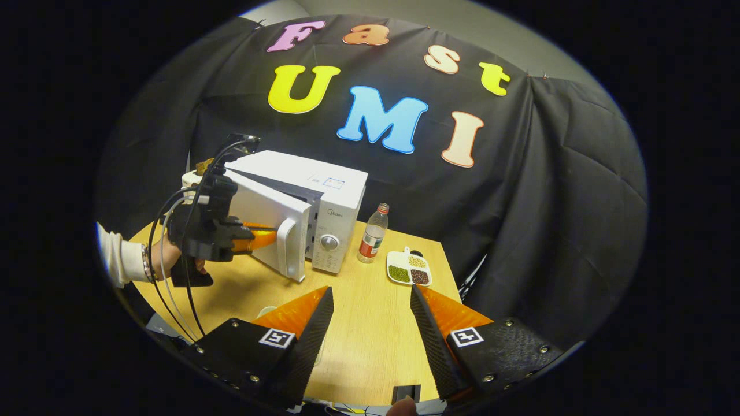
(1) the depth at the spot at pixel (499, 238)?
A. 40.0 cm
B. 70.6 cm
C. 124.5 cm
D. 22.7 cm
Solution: B. 70.6 cm
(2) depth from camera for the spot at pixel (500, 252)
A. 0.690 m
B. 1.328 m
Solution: A. 0.690 m
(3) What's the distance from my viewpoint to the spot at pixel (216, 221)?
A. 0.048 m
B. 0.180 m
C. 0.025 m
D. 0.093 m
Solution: B. 0.180 m
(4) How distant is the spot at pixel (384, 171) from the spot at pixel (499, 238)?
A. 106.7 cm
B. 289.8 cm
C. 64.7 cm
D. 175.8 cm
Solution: C. 64.7 cm
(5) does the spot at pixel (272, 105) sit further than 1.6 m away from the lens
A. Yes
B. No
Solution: B. No
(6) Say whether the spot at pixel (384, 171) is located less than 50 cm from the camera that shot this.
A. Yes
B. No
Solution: B. No
